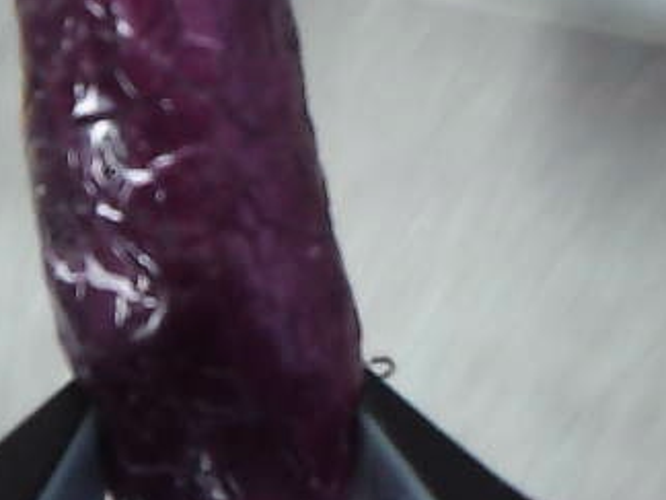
> Which is farther away in this picture, the spot at pixel [607, 58] or the eggplant at [173, 134]?
the spot at pixel [607, 58]
> how far away is the spot at pixel [5, 429] from the eggplant at [173, 134]
243 mm
> How far does the spot at pixel [15, 385] lie from the point of view of this shot?
307 mm
> Find the distance between the spot at pixel [496, 480] and the spot at pixel [500, 369].
157 mm
> does the spot at pixel [500, 369] exceed 200 mm in distance from the camera
yes
> The spot at pixel [539, 342] is it farther from camera than the spot at pixel [496, 480]?
yes
